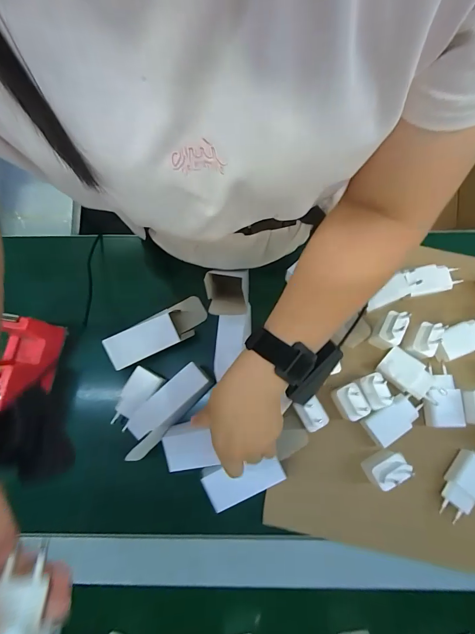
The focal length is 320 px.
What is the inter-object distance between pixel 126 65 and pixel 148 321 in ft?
1.065

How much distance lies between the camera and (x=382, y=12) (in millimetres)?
127

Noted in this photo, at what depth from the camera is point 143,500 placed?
0.420 meters

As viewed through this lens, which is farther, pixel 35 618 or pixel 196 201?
pixel 196 201

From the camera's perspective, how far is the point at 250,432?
295mm

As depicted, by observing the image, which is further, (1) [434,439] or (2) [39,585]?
(1) [434,439]

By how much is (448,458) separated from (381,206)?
1.098ft

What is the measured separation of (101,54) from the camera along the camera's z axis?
15.1 cm

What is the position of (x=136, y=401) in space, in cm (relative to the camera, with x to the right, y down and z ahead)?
(-13.0, 11.0, 42.1)

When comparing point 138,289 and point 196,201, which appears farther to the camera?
point 138,289

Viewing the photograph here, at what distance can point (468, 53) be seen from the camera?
5.45 inches

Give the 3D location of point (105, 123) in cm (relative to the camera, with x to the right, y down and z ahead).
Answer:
(-6.9, -10.1, 17.4)

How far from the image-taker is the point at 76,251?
1.585ft

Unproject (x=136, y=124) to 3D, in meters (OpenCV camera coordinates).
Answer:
(-0.054, -0.103, 0.177)

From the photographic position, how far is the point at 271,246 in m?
0.372

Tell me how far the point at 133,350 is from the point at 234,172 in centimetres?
30.5

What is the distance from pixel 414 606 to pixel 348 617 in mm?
110

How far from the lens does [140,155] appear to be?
0.634 feet

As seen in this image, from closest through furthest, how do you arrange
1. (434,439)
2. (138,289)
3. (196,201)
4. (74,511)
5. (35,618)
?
(35,618)
(196,201)
(74,511)
(434,439)
(138,289)

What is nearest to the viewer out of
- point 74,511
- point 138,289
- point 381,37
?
point 381,37

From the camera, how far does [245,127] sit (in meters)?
0.174

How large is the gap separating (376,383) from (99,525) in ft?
1.191

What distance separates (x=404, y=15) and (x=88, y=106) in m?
0.147
